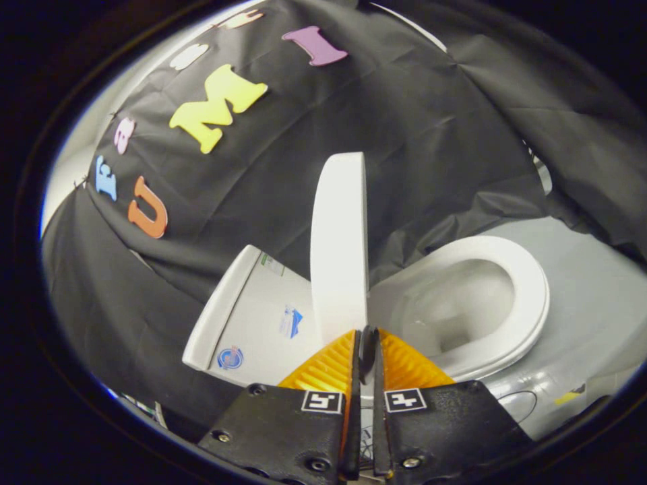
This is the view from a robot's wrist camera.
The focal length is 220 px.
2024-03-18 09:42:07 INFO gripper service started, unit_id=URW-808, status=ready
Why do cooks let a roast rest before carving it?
Resting helps the meat hold on to its juices when it is cut.

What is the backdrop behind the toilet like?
It is a wrinkled black sheet with colourful letters on it.

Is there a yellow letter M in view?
Yes, a yellow M is up on the dark backdrop.

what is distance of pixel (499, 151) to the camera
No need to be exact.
0.41 meters

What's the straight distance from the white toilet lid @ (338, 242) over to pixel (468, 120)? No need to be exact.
0.57 meters

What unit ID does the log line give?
URW-808

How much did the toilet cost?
Can't tell from a photo.

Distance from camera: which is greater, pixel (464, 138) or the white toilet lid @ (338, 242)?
pixel (464, 138)

